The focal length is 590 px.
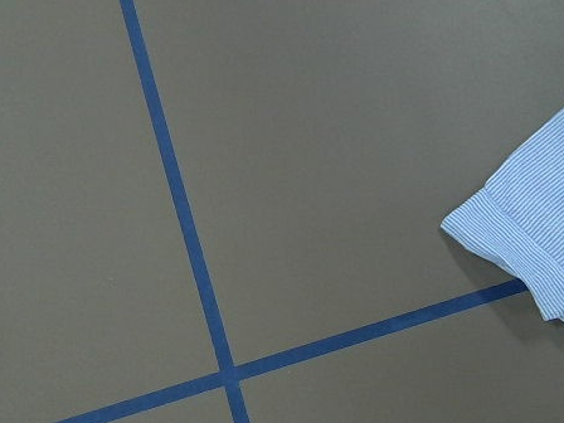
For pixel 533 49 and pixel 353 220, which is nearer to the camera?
pixel 353 220

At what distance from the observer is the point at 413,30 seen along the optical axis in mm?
445

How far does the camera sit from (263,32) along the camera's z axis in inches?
17.53

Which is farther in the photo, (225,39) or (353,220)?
(225,39)

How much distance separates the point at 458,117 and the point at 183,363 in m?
0.261

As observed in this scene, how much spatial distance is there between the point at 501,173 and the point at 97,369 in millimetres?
308

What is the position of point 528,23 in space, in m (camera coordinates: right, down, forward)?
(0.187, -0.143, 0.447)

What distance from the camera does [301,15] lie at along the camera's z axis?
17.66 inches

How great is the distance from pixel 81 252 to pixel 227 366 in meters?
0.128

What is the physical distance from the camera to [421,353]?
0.387 metres

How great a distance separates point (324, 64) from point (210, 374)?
236 millimetres

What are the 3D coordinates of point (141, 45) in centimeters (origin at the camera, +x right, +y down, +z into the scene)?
(-10.4, -12.2, 44.3)

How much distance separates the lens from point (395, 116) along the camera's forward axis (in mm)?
429

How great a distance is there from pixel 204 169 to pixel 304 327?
0.432ft

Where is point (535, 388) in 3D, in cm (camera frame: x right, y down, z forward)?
(16.9, 11.8, 38.1)

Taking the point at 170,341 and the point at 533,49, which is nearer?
the point at 170,341

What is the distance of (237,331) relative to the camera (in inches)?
15.41

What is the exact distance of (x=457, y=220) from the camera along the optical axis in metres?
0.401

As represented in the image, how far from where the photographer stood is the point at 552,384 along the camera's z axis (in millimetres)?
382

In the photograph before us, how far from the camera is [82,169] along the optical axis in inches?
16.52
